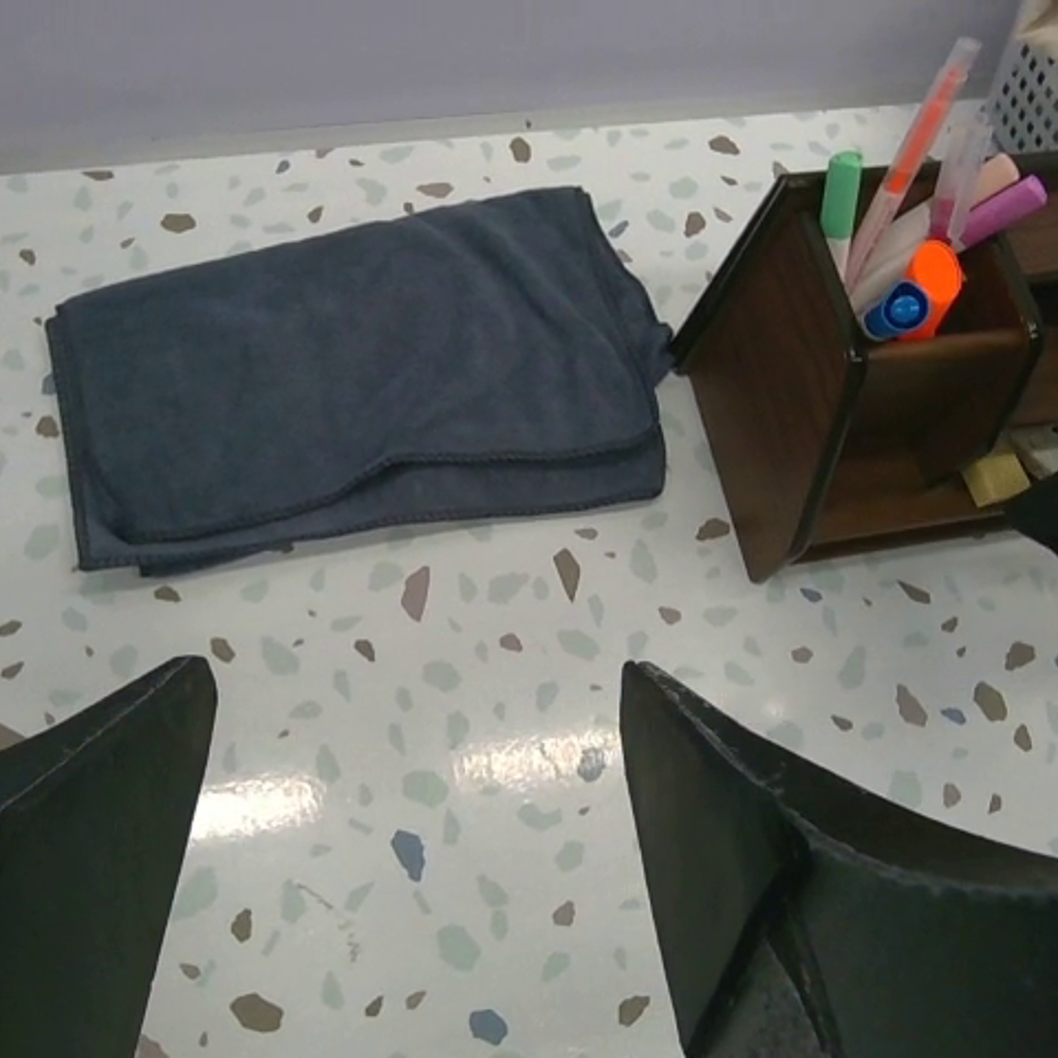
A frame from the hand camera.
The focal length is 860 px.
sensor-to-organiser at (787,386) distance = 14 in
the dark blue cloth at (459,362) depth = 17 in
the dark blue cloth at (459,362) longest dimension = 12 in
